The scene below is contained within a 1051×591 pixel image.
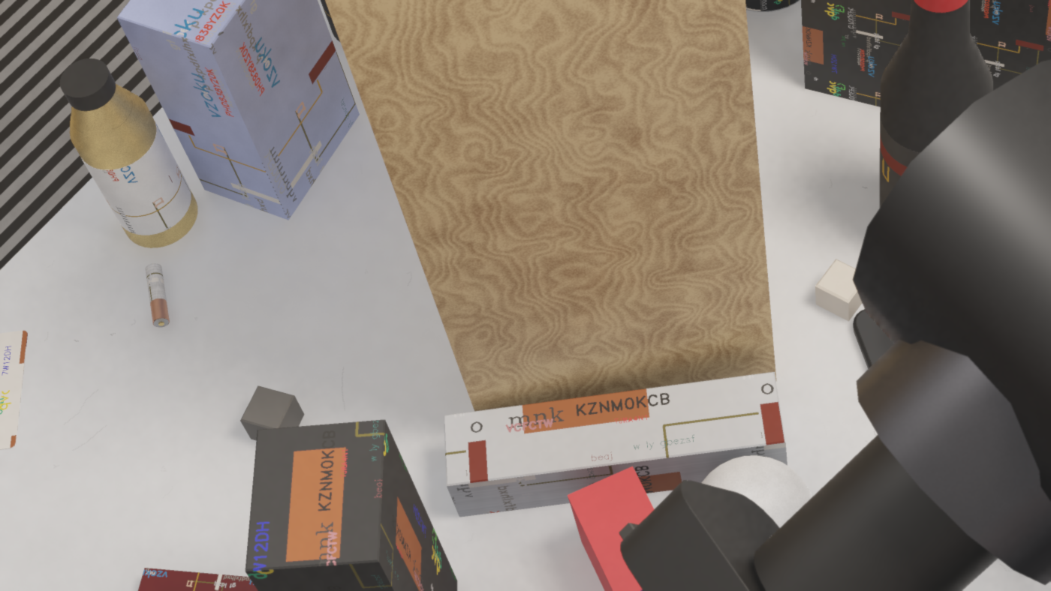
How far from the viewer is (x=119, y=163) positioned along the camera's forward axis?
3.692ft

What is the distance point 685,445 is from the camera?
1.015m

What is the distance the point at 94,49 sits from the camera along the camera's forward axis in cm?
235.8

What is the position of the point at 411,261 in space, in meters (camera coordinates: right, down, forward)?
(-0.072, -0.022, 1.162)

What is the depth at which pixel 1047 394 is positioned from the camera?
50.4 cm

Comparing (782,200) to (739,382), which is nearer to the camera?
(739,382)

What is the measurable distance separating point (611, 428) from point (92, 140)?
36.2 centimetres

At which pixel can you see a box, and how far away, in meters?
[608, 442], 1.024 meters

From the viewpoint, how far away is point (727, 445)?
3.318 ft

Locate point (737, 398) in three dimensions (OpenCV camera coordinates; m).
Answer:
(0.118, 0.057, 1.026)

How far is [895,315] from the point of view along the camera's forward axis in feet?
1.811

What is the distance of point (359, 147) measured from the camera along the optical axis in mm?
1219

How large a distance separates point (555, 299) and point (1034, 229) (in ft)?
1.574

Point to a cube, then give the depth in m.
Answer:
(838, 291), 1.075 m

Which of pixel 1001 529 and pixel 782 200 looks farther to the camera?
pixel 782 200

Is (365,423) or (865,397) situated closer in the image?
(865,397)

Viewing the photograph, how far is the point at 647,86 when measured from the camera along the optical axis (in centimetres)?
84.0

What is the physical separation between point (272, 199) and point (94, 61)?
5.77 inches

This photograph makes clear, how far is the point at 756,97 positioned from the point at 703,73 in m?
0.360
